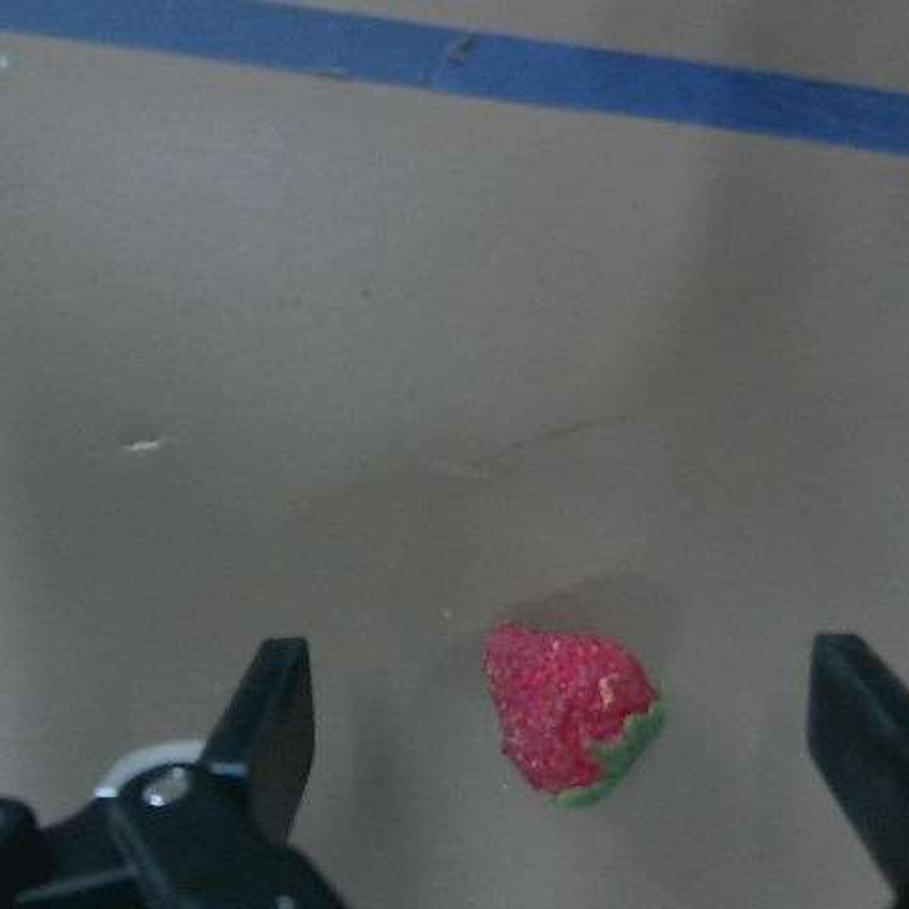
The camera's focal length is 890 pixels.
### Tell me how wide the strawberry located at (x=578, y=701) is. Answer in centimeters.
I'd say 3.1 centimeters.

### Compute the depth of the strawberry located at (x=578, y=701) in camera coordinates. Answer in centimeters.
Around 16.0 centimeters.

